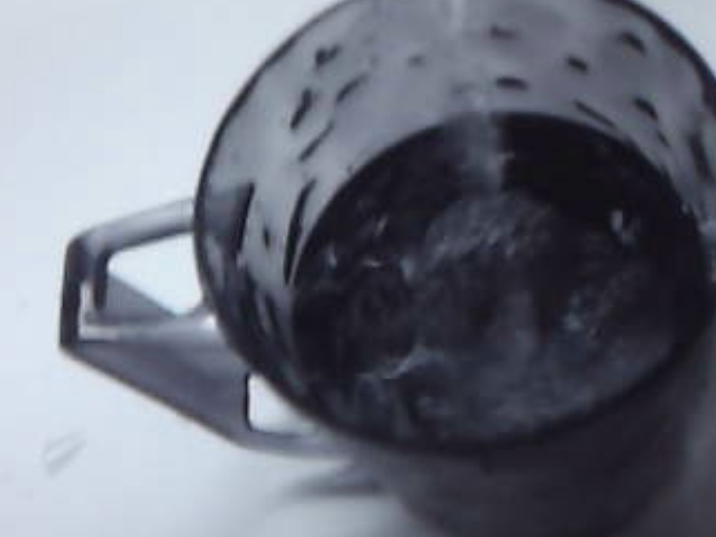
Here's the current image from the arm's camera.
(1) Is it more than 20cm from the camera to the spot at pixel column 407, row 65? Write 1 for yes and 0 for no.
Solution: 0
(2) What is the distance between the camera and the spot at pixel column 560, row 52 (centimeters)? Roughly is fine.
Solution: 16cm.
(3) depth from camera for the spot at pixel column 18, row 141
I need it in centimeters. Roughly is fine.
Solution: 28cm.
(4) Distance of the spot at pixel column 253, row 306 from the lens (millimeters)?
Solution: 159mm.
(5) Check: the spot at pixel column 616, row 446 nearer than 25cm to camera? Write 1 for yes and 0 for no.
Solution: 1
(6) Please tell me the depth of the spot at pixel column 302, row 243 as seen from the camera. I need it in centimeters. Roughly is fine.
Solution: 18cm.
